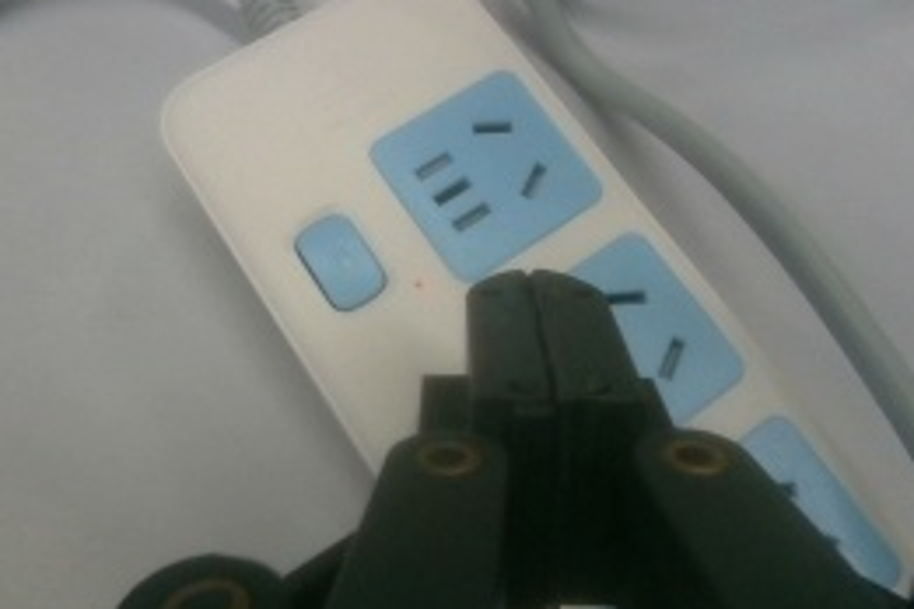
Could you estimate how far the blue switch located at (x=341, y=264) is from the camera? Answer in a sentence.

That's 14.0 cm.

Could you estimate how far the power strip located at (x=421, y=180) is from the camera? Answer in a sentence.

That's 14.6 cm.

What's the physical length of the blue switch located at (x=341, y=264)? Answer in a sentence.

I'd say 1.8 cm.

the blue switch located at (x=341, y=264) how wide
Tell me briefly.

1.2 cm or so.

